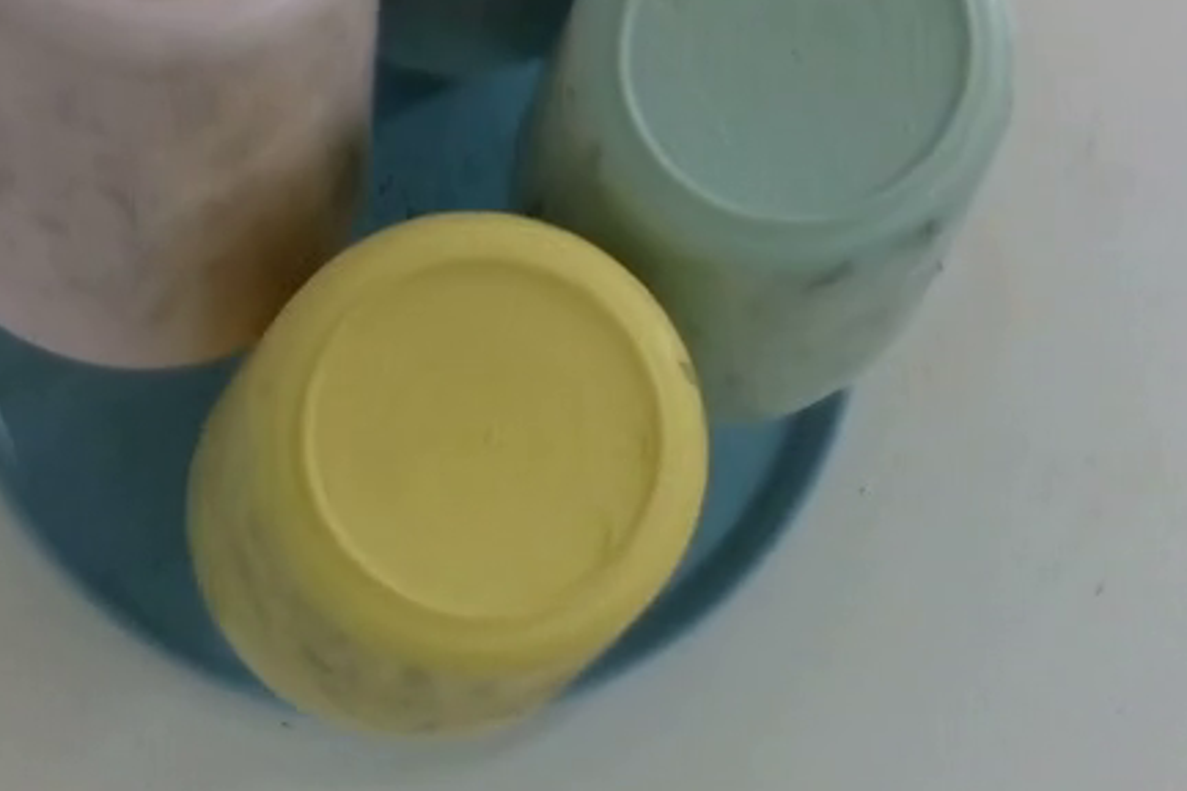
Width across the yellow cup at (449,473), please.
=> 7.8 cm.
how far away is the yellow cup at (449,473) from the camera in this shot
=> 21.2 cm.
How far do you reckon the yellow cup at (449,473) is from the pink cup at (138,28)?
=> 6.6 cm.
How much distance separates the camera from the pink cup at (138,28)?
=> 20.2 cm.
